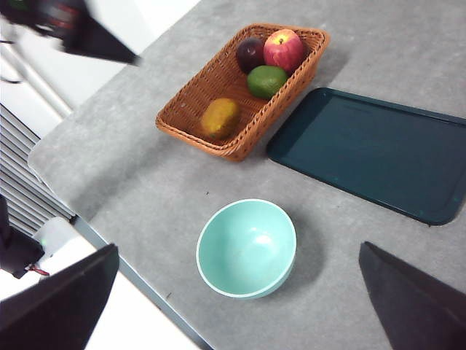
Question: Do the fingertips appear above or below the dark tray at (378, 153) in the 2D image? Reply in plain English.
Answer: In the 2D image, the fingertips are below the dark tray at (378, 153).

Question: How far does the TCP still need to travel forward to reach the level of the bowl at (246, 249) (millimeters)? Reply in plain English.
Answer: In the pointing direction, the distance still to close between the jaws and the bowl at (246, 249) is 260mm.

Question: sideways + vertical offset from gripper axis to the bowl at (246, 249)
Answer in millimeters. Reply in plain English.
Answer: To center the bowl at (246, 249) on the tool axis, the gripper moves 10mm right and 174mm down.

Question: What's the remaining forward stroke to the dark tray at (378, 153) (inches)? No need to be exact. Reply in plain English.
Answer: The approach-axis offset between the TCP and the dark tray at (378, 153) is 13in.

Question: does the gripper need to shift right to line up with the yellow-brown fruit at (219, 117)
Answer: No.

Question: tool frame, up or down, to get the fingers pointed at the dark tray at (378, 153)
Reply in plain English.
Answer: In gripper coordinates, pointing straight at the dark tray at (378, 153) requires the gripper to move down.

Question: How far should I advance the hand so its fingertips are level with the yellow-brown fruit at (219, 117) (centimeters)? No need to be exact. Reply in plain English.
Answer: In the gripper's forward direction, the gap from the tips to the yellow-brown fruit at (219, 117) measures 42cm.

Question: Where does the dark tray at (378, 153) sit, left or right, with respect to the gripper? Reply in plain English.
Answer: With respect to the fingers, the dark tray at (378, 153) is located on the right.

